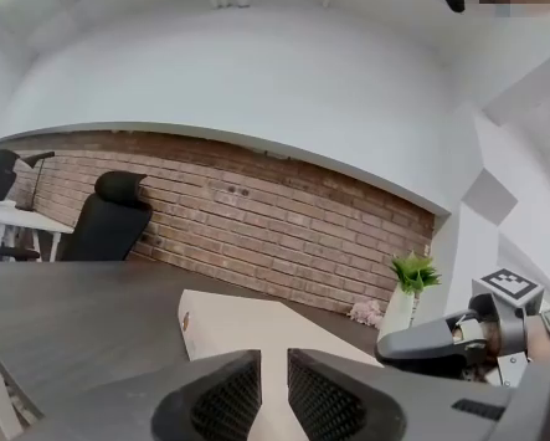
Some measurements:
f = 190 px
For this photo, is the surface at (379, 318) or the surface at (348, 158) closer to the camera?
Looks like the surface at (379, 318).

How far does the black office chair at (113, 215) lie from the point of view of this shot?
781 mm or so.

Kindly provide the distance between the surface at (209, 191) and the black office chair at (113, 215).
About 509 mm apart.

